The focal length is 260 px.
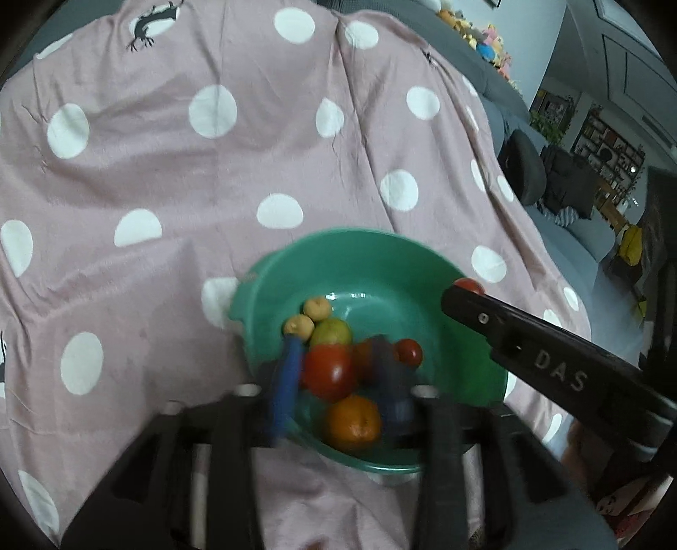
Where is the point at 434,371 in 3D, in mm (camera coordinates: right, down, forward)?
(97, 96, 240)

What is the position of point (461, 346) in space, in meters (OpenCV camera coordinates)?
(0.122, 0.068, 0.231)

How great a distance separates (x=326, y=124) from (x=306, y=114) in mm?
45

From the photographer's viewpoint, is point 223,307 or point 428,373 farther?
point 428,373

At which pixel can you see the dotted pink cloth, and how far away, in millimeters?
(169,178), 263 millimeters

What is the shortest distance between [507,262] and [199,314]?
45.6 centimetres

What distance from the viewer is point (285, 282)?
0.214m

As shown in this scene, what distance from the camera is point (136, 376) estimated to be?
0.167m

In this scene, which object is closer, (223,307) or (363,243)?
(223,307)

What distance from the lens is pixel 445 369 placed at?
0.236 m

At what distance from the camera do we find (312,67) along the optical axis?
0.294m

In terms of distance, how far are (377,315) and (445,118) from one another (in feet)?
1.287

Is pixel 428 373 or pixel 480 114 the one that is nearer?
pixel 428 373

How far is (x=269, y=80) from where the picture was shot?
0.879ft

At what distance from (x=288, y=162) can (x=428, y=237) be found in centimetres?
24.9

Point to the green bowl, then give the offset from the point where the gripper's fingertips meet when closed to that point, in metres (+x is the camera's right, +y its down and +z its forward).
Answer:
(406, 254), offset (0.068, -0.058, 0.124)

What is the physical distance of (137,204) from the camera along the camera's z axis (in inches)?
9.86

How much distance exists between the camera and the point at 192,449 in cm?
6.1

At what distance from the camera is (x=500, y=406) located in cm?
6.7
